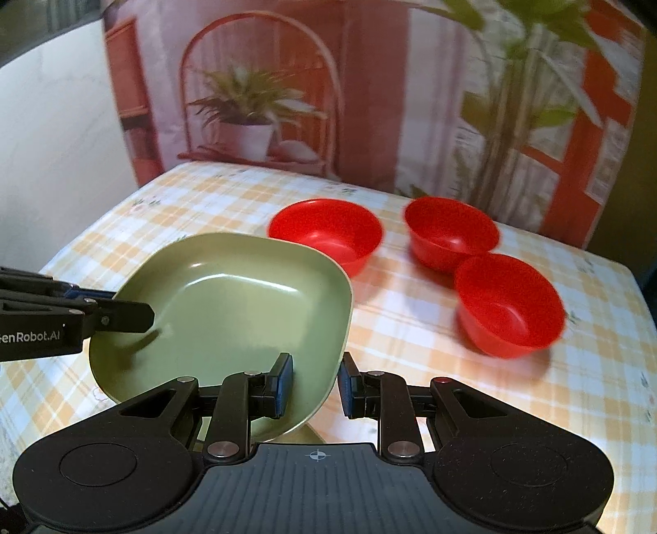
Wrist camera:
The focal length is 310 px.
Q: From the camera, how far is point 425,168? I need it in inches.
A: about 19.3 inches
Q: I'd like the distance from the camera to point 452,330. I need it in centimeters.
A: about 27.2 centimeters
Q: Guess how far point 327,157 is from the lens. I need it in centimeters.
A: about 56.7 centimeters
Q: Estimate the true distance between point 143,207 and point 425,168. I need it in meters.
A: about 0.490 meters
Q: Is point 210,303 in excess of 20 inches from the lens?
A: no
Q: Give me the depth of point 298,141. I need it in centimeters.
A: about 56.2 centimeters
